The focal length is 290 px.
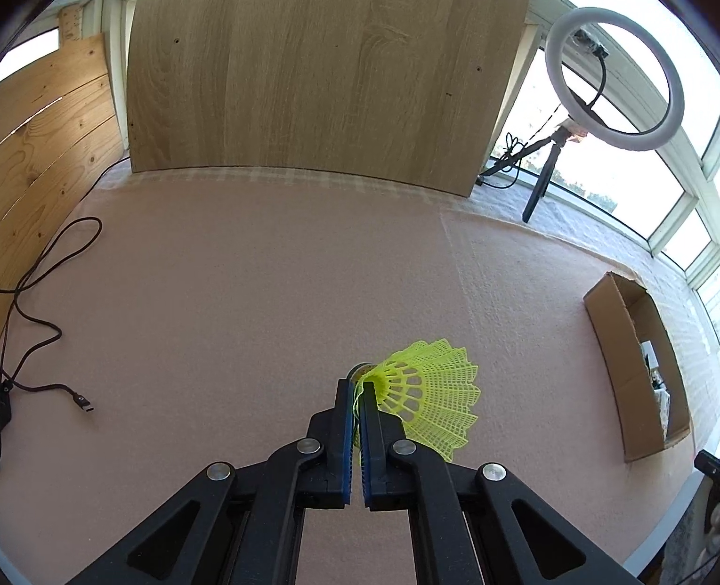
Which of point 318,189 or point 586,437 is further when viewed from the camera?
point 318,189

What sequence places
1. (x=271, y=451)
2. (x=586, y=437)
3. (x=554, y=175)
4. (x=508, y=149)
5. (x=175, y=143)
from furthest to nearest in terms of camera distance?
1. (x=554, y=175)
2. (x=508, y=149)
3. (x=175, y=143)
4. (x=586, y=437)
5. (x=271, y=451)

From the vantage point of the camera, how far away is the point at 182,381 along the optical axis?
0.181m

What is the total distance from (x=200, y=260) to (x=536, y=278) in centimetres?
40.1

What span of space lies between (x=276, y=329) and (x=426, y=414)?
0.143 m

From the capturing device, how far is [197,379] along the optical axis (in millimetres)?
185

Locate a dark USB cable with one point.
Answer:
[19,290]

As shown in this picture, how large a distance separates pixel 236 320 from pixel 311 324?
63 mm

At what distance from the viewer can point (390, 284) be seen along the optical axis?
0.910ft

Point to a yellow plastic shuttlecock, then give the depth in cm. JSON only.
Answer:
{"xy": [429, 396], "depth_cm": 12.7}

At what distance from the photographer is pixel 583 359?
272mm

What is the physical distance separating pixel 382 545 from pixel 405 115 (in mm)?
457

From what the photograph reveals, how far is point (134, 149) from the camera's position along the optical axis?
30.6 centimetres

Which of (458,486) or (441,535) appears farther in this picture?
(458,486)

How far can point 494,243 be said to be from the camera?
36.1 cm

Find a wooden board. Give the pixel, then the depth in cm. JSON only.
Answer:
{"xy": [326, 85], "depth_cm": 30.3}

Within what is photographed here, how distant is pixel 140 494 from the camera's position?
120 mm

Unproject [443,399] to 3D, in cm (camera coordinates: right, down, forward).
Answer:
(4.0, 5.0, 12.6)

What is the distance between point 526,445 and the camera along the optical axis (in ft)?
0.650

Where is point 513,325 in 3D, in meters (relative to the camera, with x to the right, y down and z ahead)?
(0.166, 0.033, 0.279)
